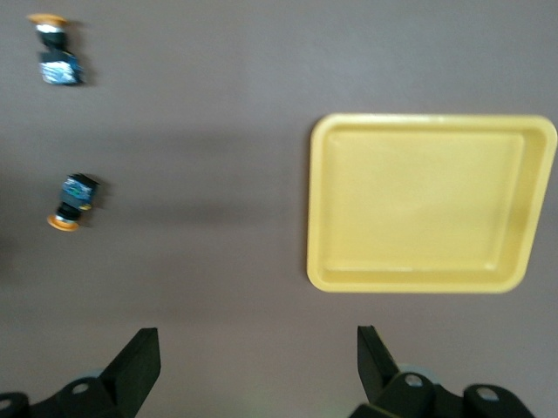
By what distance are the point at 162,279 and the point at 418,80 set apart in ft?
1.585

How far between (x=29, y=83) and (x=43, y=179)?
135 mm

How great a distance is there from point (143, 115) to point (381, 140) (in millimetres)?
336

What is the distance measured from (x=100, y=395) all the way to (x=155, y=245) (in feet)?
1.474

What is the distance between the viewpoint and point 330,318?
564 mm

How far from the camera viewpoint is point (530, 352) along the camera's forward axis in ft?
1.917

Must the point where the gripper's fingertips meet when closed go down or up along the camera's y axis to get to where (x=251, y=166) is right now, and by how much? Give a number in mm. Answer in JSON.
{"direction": "up", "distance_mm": 123}

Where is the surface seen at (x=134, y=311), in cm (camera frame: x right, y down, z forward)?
(-24.5, 16.9, 56.1)

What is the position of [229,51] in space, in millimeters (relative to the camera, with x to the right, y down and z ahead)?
(-68, -210, 444)

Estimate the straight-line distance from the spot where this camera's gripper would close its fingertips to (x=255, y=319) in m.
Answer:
0.421

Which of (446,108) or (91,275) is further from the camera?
(91,275)

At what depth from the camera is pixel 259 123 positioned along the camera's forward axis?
47.1 centimetres

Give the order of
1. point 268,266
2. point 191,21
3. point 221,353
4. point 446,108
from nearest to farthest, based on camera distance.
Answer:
point 191,21, point 446,108, point 268,266, point 221,353

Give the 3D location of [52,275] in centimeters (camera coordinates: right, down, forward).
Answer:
(-37.0, 10.6, 54.2)

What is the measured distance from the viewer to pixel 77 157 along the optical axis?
1.592 feet

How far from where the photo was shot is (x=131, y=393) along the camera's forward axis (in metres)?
0.121

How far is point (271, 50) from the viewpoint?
1.454ft

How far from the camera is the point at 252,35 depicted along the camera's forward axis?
17.23 inches

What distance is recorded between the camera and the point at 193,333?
1.883 feet

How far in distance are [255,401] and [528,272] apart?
518 mm

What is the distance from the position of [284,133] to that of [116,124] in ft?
0.778

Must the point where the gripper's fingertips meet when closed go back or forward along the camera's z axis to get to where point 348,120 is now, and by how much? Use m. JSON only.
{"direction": "forward", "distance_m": 0.285}

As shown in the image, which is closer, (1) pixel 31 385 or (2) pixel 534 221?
(2) pixel 534 221

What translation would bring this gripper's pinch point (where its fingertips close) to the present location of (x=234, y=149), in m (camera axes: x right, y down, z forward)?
(-0.055, -0.147, 0.318)

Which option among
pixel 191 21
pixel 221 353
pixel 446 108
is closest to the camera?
pixel 191 21

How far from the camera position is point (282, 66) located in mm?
449

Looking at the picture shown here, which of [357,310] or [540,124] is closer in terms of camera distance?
[540,124]
